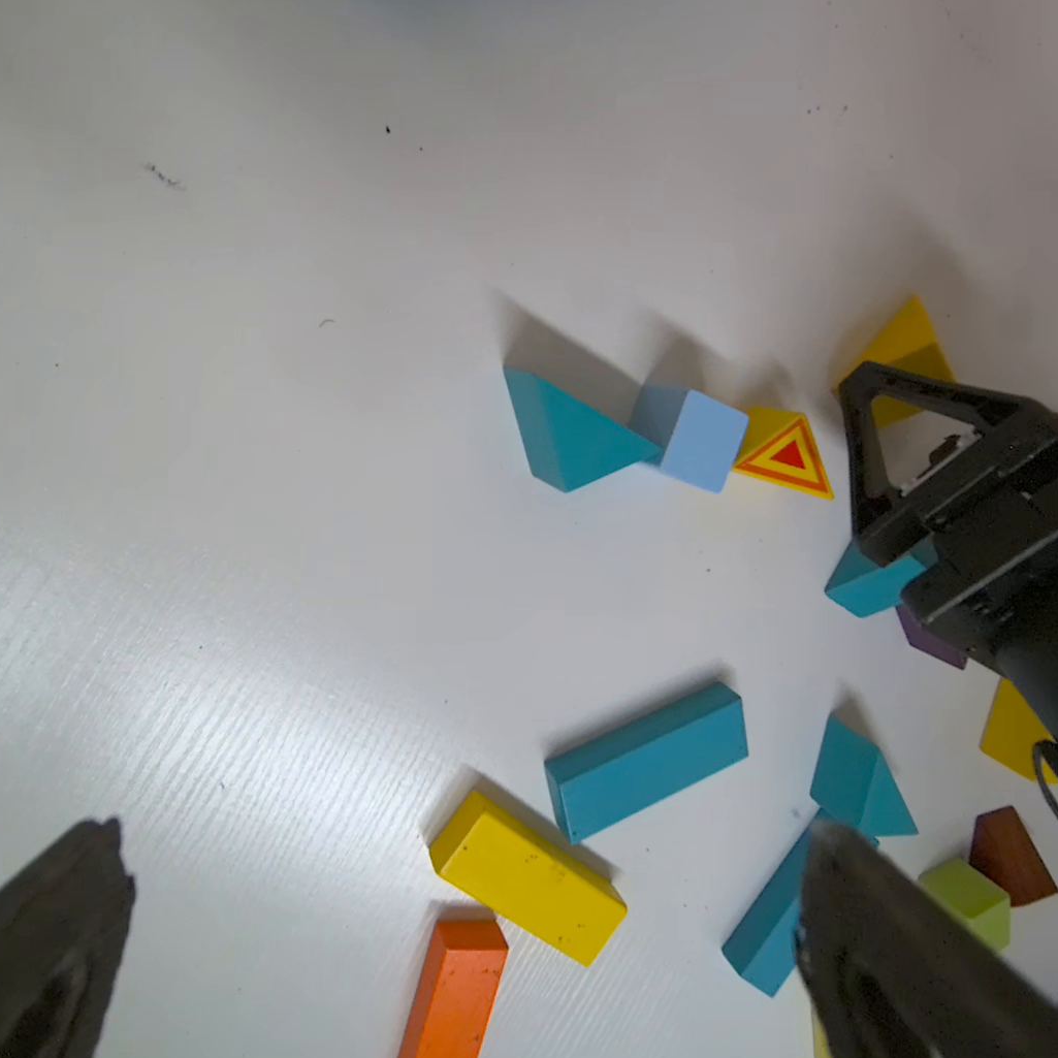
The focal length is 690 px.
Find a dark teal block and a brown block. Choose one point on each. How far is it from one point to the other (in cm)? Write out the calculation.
Dark teal block: at (613, 776), depth ≈ 28.3 cm
Brown block: at (1005, 859), depth ≈ 37.7 cm
Difference in the image plane ≈ 24.9 cm
Depth difference = 37.7 − 28.3 = 9.4 cm
Straight-line distance = √(difference in the image plane² + depth difference²) = √(24.9² + 9.4²) = 26.6 cm
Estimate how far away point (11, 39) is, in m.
0.192
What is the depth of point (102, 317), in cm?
21.0
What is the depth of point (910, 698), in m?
0.354
